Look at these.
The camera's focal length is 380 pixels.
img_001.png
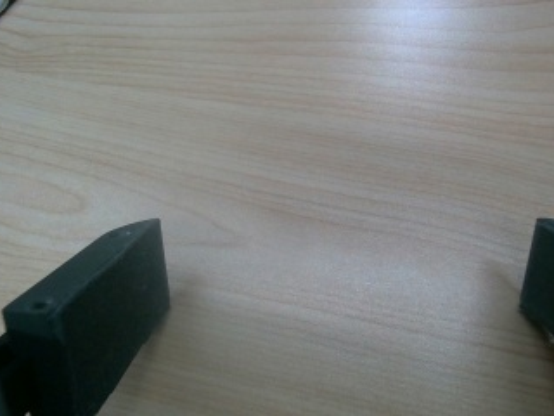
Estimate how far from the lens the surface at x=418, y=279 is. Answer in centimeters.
9.7 centimetres.

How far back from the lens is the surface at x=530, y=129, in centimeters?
11.7 centimetres.

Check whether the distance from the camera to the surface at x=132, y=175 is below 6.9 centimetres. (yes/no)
No.

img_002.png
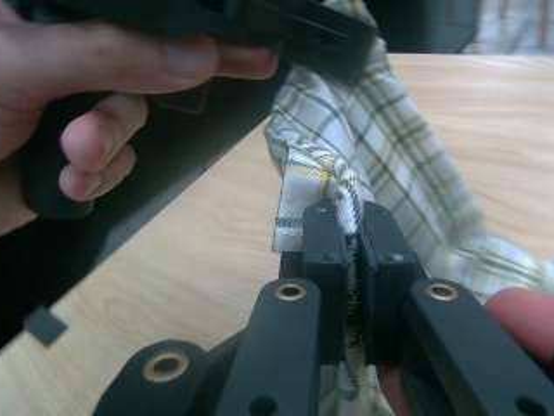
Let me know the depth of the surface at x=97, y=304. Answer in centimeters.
34.2 centimetres.

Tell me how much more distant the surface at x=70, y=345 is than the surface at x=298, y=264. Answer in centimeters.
22.5 centimetres.

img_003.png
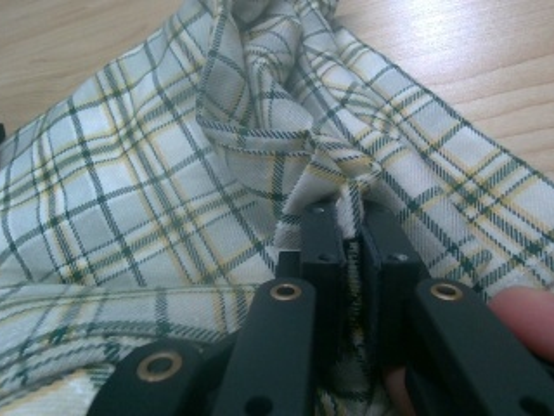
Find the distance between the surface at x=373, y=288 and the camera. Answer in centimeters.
7.4 centimetres.

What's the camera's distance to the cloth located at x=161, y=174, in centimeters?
13.0 centimetres.

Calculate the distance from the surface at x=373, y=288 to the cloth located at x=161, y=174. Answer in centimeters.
8.4 centimetres.

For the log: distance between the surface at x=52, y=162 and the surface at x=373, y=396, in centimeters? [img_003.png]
14.9 centimetres.

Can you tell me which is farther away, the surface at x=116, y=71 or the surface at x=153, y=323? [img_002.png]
The surface at x=153, y=323.

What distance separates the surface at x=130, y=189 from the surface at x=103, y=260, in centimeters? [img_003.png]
2.6 centimetres.

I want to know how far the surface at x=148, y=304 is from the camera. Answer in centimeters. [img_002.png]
32.1 centimetres.

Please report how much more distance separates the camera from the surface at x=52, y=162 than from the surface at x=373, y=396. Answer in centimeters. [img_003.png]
8.3 centimetres.

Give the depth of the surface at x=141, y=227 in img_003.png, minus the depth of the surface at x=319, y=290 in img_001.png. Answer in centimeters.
2.2 centimetres.

